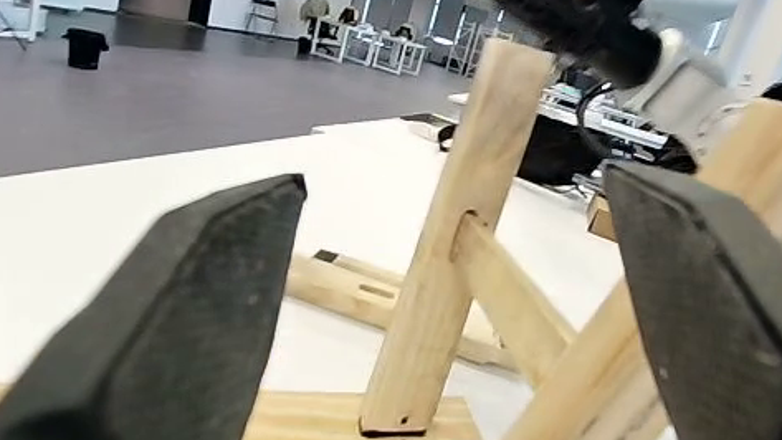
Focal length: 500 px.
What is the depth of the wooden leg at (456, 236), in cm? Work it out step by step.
Physical size ~ 21.3 cm
Edges: (390, 432), (521, 47)
Size in pixels = sqrt((521 - 390)**2 + (432 - 47)**2) = 407 px
Distance = focal length * physical size / size in pixels = 500 * 21.3 / 407 = 26.2 cm
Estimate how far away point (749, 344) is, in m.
0.055
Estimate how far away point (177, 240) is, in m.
0.065
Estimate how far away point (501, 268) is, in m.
0.205
